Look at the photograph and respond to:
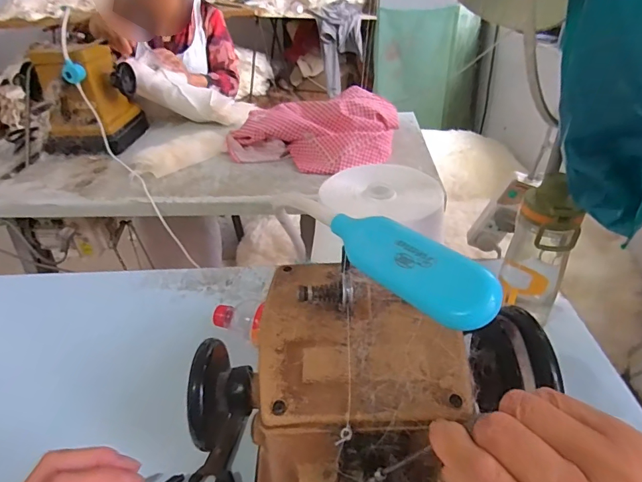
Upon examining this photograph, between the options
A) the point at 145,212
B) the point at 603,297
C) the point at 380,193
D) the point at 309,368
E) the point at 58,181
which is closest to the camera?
the point at 309,368

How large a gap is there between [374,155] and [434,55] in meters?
1.456

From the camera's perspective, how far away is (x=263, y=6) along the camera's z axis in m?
2.235

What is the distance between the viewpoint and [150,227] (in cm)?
117.5

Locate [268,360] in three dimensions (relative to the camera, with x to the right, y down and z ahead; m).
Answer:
(-0.034, 0.078, 0.270)

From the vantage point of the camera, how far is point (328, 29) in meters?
2.156

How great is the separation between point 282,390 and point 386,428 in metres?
0.067

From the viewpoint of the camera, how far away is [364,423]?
24.6 cm

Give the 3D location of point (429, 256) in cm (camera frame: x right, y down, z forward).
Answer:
(4.5, 0.6, 17.0)

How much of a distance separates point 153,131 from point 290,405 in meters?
1.141

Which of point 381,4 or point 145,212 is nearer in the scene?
point 145,212

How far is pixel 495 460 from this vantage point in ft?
0.563

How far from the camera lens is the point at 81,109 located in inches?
41.08

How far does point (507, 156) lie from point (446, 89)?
607 mm

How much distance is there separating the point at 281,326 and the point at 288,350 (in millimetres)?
18

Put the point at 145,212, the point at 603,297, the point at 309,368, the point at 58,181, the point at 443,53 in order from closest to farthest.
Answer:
the point at 309,368 < the point at 145,212 < the point at 58,181 < the point at 603,297 < the point at 443,53

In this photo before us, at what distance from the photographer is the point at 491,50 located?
6.524 ft

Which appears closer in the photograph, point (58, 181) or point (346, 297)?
point (346, 297)

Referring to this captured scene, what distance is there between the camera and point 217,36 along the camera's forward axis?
1.448 metres

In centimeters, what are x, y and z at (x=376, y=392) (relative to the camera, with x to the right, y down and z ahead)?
(3.4, 9.3, 25.4)

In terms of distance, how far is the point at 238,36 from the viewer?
2349 millimetres

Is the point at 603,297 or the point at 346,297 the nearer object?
the point at 346,297

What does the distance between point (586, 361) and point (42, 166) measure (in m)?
1.202
